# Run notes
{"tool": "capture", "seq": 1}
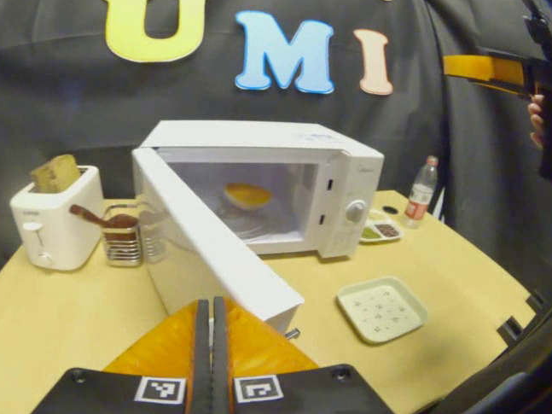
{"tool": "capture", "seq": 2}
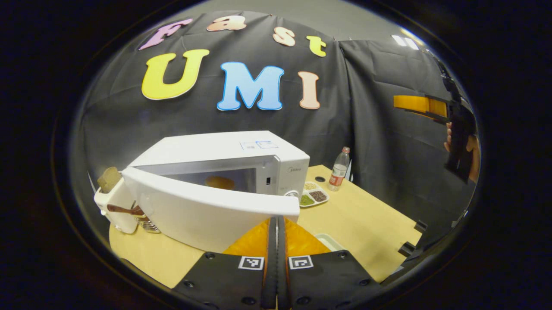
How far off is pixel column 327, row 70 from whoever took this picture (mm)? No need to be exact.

818 millimeters.

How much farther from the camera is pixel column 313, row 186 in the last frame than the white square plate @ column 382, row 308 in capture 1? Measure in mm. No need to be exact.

159 millimeters.

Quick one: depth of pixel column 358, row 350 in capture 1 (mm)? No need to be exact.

376 millimeters.

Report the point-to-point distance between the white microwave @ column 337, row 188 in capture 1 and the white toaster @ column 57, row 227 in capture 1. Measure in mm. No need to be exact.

519 millimeters.

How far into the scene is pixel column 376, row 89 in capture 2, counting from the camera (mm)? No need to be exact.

692 millimeters.

